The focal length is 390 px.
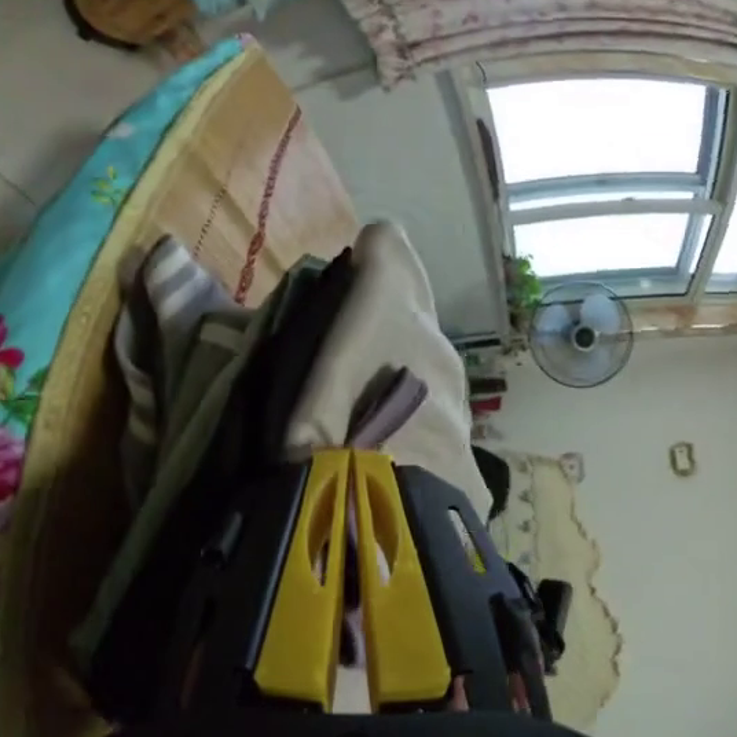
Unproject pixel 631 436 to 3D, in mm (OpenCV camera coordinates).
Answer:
(2057, 422, 2595)

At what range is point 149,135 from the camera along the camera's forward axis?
0.33 meters

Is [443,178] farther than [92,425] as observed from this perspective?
Yes

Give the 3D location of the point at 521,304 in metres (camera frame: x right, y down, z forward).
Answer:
(1.056, -0.472, 2.600)

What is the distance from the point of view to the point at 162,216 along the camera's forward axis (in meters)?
0.32

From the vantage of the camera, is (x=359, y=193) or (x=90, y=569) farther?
(x=359, y=193)

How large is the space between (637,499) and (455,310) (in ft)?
6.28

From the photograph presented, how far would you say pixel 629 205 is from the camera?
2.25 meters

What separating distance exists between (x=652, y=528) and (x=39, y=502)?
3.21 m

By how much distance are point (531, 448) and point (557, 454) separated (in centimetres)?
21.0

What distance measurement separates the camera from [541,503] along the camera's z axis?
8.156 ft

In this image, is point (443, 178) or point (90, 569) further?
point (443, 178)

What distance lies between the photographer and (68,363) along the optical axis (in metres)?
0.22

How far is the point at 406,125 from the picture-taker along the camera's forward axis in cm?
165.3

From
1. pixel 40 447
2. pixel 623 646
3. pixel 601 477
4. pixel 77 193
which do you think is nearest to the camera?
pixel 40 447

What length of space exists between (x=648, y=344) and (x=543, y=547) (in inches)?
78.35

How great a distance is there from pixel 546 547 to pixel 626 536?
0.64m

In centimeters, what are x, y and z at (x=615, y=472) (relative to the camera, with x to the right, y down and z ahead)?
(187.5, 68.2, 250.9)

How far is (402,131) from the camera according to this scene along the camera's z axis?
1.68 metres

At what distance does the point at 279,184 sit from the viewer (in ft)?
1.84

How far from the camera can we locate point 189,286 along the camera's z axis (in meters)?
0.27

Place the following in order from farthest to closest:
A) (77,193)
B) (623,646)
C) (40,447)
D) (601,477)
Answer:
(601,477), (623,646), (77,193), (40,447)

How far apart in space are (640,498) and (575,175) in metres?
2.29
